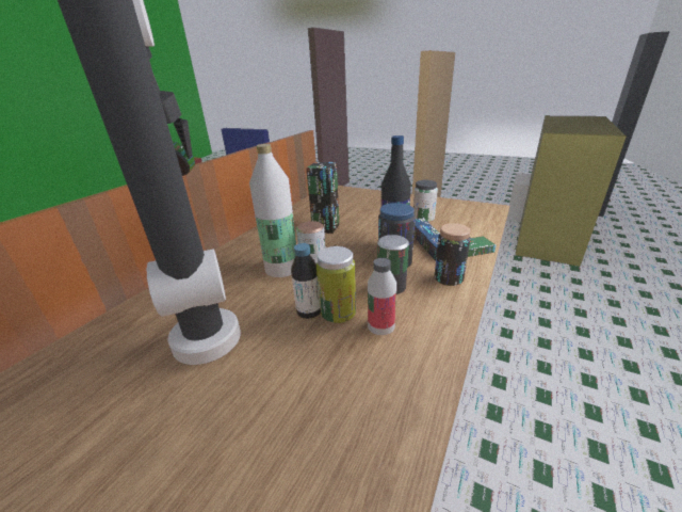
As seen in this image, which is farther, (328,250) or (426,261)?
(426,261)

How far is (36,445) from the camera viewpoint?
477mm

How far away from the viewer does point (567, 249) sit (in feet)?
6.862

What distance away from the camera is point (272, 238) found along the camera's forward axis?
78.6 centimetres

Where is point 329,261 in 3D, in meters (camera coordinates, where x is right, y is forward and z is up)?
(-0.020, 0.611, -0.011)

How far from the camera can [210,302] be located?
573 mm

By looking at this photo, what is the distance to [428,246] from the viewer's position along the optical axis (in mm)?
900

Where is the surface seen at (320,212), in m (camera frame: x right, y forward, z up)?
(-0.063, 1.023, 0.132)

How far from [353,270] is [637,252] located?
2.514 meters

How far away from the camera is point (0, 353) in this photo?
2.130ft

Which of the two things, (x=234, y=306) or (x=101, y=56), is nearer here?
(x=101, y=56)

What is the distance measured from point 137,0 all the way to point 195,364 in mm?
654

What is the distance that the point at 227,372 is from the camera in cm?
57.7

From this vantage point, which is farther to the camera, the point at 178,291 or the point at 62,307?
the point at 62,307

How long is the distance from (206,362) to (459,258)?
1.795 ft

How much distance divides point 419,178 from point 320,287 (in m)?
1.554

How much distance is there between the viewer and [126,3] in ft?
1.216
